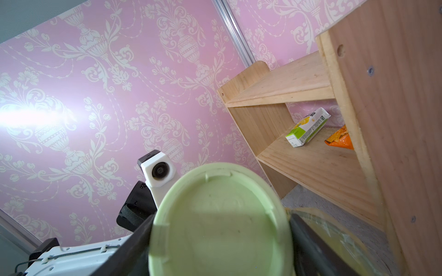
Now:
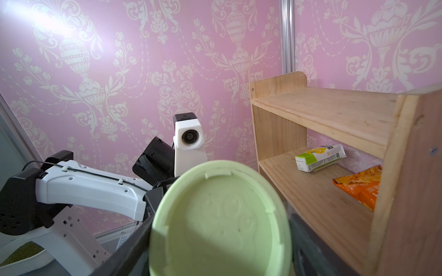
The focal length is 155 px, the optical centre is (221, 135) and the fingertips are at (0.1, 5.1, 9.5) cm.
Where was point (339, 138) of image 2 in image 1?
[297, 98]
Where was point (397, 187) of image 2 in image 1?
[357, 116]
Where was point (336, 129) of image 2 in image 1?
[293, 92]
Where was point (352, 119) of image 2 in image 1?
[305, 77]
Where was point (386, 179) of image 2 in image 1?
[346, 114]
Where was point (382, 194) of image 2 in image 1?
[351, 129]
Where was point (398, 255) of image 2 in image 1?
[398, 180]
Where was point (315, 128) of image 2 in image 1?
[278, 101]
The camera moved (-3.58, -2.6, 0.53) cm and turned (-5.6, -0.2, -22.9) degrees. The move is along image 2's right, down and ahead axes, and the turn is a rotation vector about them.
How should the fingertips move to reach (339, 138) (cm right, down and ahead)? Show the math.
Same point in image 1: (297, 98)
Lens distortion: small
With the camera's turn undone = (297, 98) rotated by (5.6, 0.2, 22.9) degrees = (311, 116)
Disparity in x = 311 - 339 = -28 px
Pixels from centre = 311 - 221 = 90 px
Depth = (focal length * move right - pixels from centre * move ahead) / disparity = (155 * (-3.58) - 90 * 0.53) / (-28) = (-554.9 - 47.7) / (-28) = -602.6 / (-28) = 21.5 cm
Right of the camera = (x - centre x) * depth / focal length = (339 - 221) * 21.5 / 155 = 16.4 cm
Down from the camera = (y - centre y) * depth / focal length = (138 - 135) * 21.5 / 155 = 0.4 cm
From the fingertips = (right, down, depth) - fingertips = (16.4, 0.4, 21.5) - (0.1, 5.1, 9.5) = (16.3, -4.7, 12.0) cm
Between the fingers? no
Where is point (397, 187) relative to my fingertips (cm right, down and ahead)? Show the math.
Same point in image 1: (357, 116)
Lens distortion: small
With the camera's turn undone = (357, 116) rotated by (5.6, 0.2, 22.9) degrees = (358, 156)
Disparity in x = 358 - 397 = -39 px
Pixels from centre = 358 - 221 = 137 px
Depth = (focal length * move right - pixels from centre * move ahead) / disparity = (155 * (-3.58) - 137 * 0.53) / (-39) = (-554.9 - 72.61) / (-39) = -627.51 / (-39) = 16.1 cm
Right of the camera ≈ 18.4 cm
Down from the camera ≈ 5.1 cm
From the fingertips = (right, down, depth) - fingertips = (18.4, 5.1, 16.1) - (0.1, 5.1, 9.5) = (18.3, 0.0, 6.6) cm
Between the fingers? no
